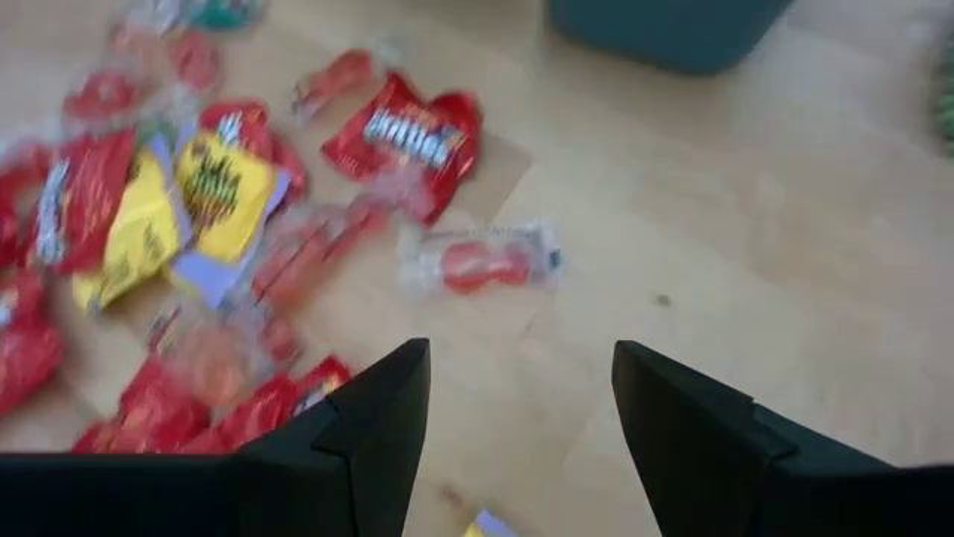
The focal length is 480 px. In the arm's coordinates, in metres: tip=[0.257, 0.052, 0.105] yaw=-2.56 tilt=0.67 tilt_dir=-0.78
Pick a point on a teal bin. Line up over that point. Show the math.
Teal bin: at (693, 36)
Where the gripper would land: (542, 387)
Error right in the image: about 0.079 m
Error up in the image: about 0.161 m
Image right, in the arm's axes = (cos(yaw), sin(yaw)) = (cos(-2.56), sin(-2.56)) = (-0.836, -0.549)
Image up, in the arm's axes = (-sin(yaw), cos(yaw)) = (0.549, -0.836)
Move = error right * image right + error up * image up = 0.079 * (-0.836, -0.549) + 0.161 * (0.549, -0.836) = (0.022, -0.178) m
Target = tip + move = (0.257, 0.052) + (0.022, -0.178) = (0.279, -0.126) m
Distance to move = sqrt(0.022^2 + (-0.178)^2) = 0.179 m
Lined up already (within 0.02 m)? 0.179 >= 0.02, so no
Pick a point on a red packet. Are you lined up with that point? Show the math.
Red packet: at (406, 129)
Where the gripper would land: (542, 387)
Error right in the image: about -0.066 m
Error up in the image: about 0.133 m
Image right, in the arm's axes = (cos(yaw), sin(yaw)) = (cos(-2.56), sin(-2.56)) = (-0.836, -0.549)
Image up, in the arm's axes = (-sin(yaw), cos(yaw)) = (0.549, -0.836)
Move = error right * image right + error up * image up = -0.066 * (-0.836, -0.549) + 0.133 * (0.549, -0.836) = (0.128, -0.075) m
Target = tip + move = (0.257, 0.052) + (0.128, -0.075) = (0.385, -0.023) m
Distance to move = sqrt(0.128^2 + (-0.075)^2) = 0.148 m
Lined up (within 0.02 m)? 0.148 >= 0.02, so no
